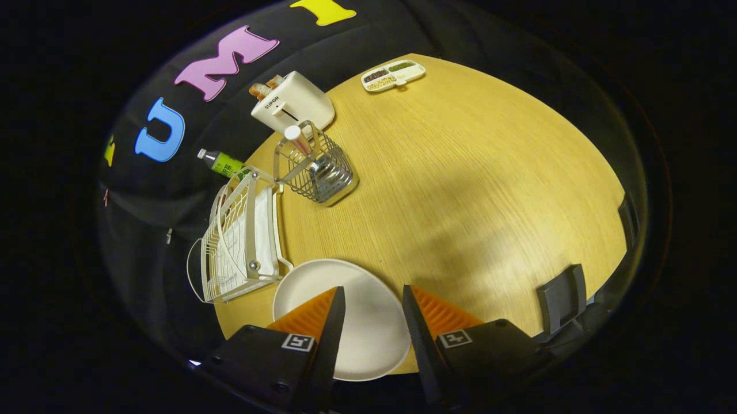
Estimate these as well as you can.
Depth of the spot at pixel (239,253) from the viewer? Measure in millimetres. 375 millimetres
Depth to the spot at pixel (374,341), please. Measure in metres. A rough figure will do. 0.17 metres
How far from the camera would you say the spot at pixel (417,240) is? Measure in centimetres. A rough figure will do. 19 centimetres
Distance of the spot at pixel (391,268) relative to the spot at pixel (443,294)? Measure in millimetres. 63 millimetres
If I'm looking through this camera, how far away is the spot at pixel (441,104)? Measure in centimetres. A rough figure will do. 23 centimetres
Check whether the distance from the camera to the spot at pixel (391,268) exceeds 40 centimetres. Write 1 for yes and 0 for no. 0
